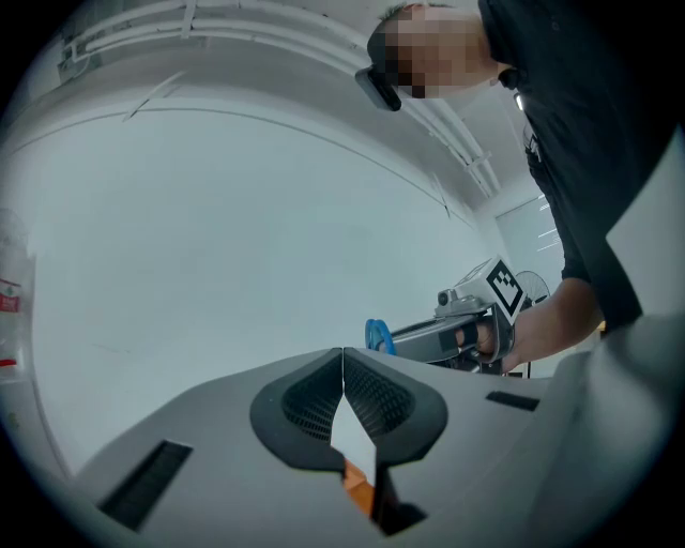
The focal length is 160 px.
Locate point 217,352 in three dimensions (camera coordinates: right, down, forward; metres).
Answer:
(-0.329, 0.211, 0.338)

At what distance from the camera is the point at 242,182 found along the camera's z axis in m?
0.48

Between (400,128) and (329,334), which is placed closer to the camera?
(329,334)

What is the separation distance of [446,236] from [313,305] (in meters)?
1.16

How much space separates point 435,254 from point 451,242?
0.35 meters

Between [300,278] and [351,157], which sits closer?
[300,278]

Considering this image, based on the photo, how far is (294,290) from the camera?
0.49 metres

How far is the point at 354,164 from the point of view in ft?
2.58

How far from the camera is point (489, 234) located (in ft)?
5.72

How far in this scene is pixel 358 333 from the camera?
0.55 m

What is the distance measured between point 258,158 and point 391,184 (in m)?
0.75

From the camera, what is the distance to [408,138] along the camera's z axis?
126.1 cm

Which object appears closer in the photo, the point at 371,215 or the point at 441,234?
the point at 371,215

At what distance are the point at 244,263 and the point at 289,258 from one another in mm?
138

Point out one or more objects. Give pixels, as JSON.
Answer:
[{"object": "box", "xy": [359, 492]}, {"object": "scissors", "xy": [378, 335]}]

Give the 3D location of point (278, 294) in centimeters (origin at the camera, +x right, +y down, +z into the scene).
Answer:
(-19.0, 6.6, 45.9)

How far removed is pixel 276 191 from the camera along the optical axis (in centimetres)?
53.4

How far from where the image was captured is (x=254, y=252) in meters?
0.45
